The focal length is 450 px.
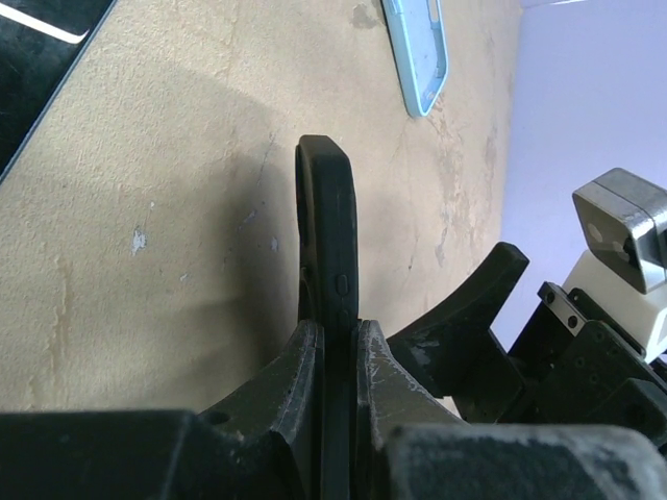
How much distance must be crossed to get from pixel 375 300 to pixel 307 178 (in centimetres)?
19.7

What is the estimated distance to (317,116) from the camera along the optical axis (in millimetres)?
231

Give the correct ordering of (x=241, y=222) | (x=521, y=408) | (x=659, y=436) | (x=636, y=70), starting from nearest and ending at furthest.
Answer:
(x=659, y=436)
(x=241, y=222)
(x=521, y=408)
(x=636, y=70)

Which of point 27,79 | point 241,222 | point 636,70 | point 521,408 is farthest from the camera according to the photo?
point 636,70

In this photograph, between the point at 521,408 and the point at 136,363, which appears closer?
the point at 136,363

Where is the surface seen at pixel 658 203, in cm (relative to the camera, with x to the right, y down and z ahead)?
(12.5, -1.8, 16.2)

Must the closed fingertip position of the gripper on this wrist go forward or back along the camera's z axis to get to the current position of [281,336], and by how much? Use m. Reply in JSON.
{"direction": "forward", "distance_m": 0.071}

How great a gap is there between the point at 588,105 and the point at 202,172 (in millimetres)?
762

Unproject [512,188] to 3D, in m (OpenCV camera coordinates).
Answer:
(0.318, -0.110, 0.773)

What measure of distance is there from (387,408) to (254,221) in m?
0.132

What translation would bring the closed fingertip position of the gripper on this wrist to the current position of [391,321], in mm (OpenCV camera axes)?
(41, 28, 193)

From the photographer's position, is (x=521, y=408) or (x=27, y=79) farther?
(x=521, y=408)

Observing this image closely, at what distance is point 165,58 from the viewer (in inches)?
5.88

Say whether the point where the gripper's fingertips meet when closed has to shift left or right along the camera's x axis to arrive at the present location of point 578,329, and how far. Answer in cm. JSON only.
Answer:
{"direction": "right", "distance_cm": 10.9}

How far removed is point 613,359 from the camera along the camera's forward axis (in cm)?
17.1

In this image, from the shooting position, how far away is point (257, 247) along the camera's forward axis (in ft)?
0.650

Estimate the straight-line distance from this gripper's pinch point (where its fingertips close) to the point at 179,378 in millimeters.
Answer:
65

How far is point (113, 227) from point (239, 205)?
0.055m

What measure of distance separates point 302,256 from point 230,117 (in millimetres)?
67

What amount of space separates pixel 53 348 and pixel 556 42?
87.7 centimetres

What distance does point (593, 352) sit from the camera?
0.592 feet

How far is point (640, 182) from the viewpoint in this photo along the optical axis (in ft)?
0.571

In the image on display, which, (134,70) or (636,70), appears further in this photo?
(636,70)

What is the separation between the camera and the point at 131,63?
0.458 ft

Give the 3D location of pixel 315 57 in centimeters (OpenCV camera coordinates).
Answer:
(-0.9, -9.5, 22.4)

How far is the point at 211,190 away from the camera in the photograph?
17.2 cm

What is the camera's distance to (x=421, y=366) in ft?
0.807
